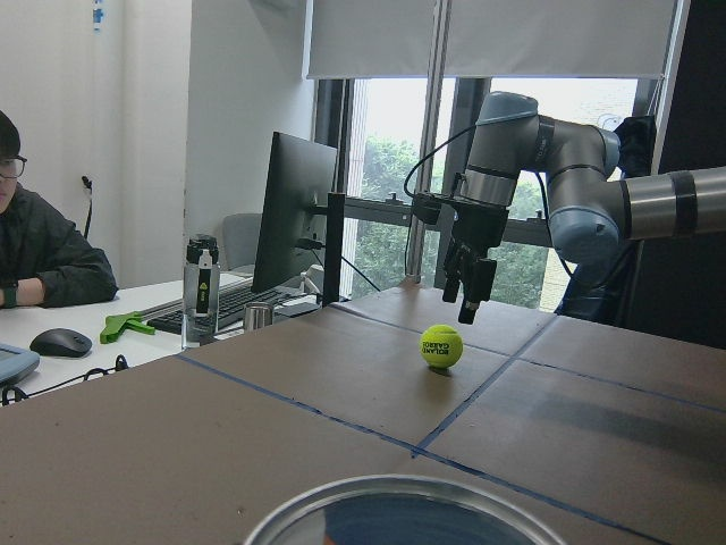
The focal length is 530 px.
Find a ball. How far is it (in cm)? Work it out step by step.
Location: (442, 345)
Opposite edges: (441, 325), (441, 368)
Apparent span = 368 − 325 = 43 px
Physical span ≈ 6.6 cm
Depth = focal length × physical span ÷ apparent span = 530 × 6.6 ÷ 43 = 81.3 cm
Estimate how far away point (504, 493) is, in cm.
51.2
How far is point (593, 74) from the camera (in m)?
2.265
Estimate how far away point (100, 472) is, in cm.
48.1
